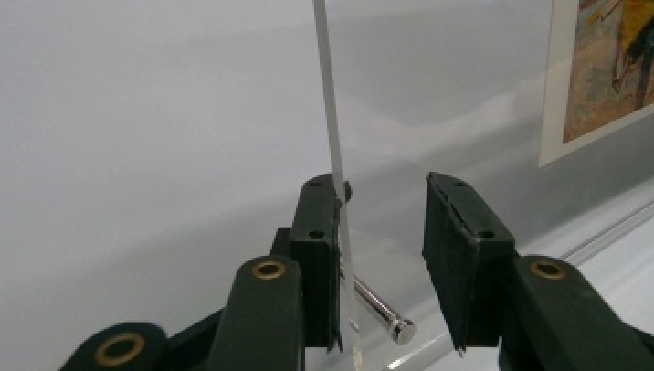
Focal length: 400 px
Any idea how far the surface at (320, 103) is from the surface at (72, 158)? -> 4.9 in
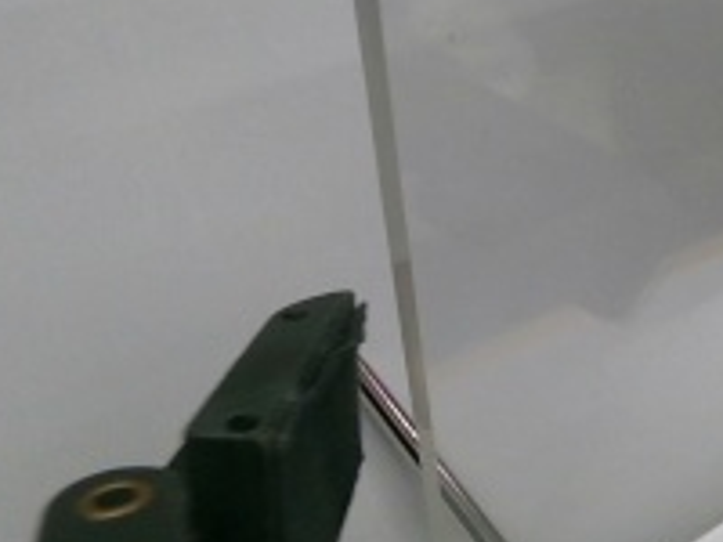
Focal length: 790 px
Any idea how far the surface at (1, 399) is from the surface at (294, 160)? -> 3.6 in
